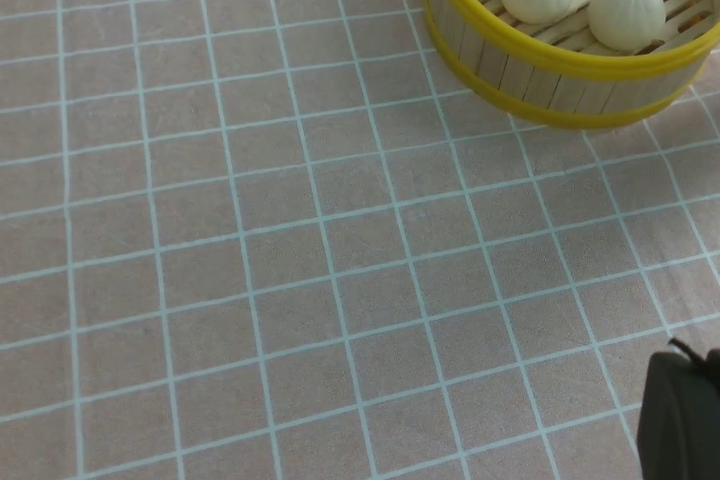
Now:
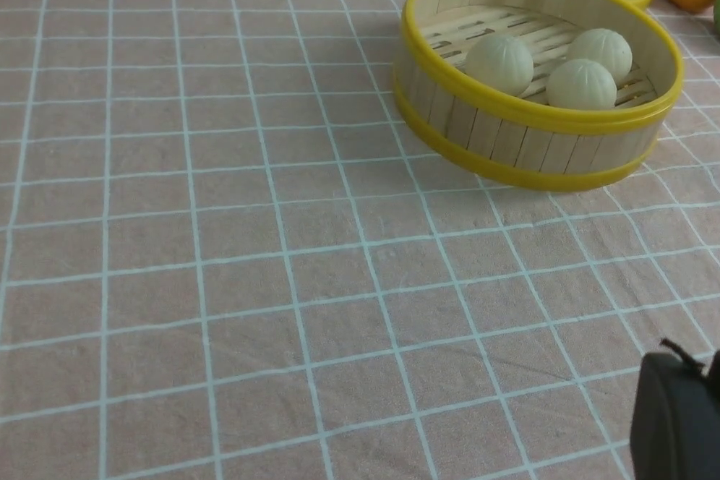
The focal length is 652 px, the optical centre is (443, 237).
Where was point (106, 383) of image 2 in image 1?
[171, 361]
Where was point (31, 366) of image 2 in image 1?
[106, 347]
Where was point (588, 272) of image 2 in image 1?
[615, 225]
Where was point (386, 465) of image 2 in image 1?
[415, 432]
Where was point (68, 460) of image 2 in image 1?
[149, 434]
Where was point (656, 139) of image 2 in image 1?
[707, 59]
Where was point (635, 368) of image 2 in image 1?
[651, 329]
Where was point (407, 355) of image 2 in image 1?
[435, 324]
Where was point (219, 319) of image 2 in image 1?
[264, 294]
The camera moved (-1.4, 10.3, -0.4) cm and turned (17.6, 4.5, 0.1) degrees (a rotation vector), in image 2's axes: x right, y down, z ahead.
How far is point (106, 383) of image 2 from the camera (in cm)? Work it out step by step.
Same point in image 1: (171, 361)
Lens distortion: small
With the camera's turn undone = (171, 361) rotated by (-17.6, -4.5, -0.1) degrees = (71, 600)
Disparity in y = 600 - 383 = 217 px
Pixels from centre = 600 - 237 = 363 px
Depth = (focal length * move down - pixels from centre * move ahead) / disparity = (652 * 10.3 - 363 * (-0.4)) / 217 = (6715.6 - (-145.2)) / 217 = 6860.8 / 217 = 31.6 cm
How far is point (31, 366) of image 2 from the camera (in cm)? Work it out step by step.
Same point in image 1: (106, 347)
Lens distortion: small
With the camera's turn undone = (106, 347) rotated by (-17.6, -4.5, -0.1) degrees = (-5, 584)
Disparity in y = 584 - 366 = 218 px
Pixels from centre = 584 - 237 = 347 px
Depth = (focal length * move down - pixels from centre * move ahead) / disparity = (652 * 10.3 - 347 * (-0.4)) / 218 = (6715.6 - (-138.8)) / 218 = 6854.4 / 218 = 31.4 cm
